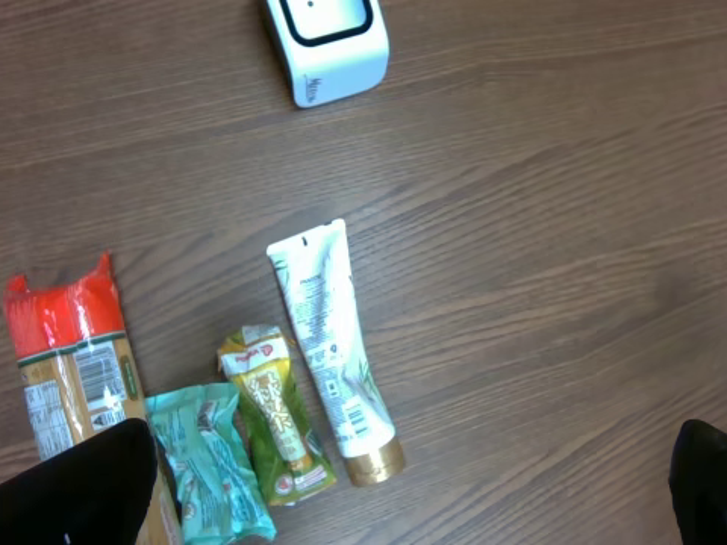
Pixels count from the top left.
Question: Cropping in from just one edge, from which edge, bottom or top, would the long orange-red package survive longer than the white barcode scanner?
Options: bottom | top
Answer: top

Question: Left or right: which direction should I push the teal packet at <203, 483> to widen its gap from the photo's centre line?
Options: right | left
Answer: left

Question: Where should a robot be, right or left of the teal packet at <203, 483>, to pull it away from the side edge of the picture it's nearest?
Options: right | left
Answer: right

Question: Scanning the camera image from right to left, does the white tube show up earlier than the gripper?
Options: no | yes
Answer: no

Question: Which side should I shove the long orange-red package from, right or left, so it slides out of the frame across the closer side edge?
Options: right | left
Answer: right

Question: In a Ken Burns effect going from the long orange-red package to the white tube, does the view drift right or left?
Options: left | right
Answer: right

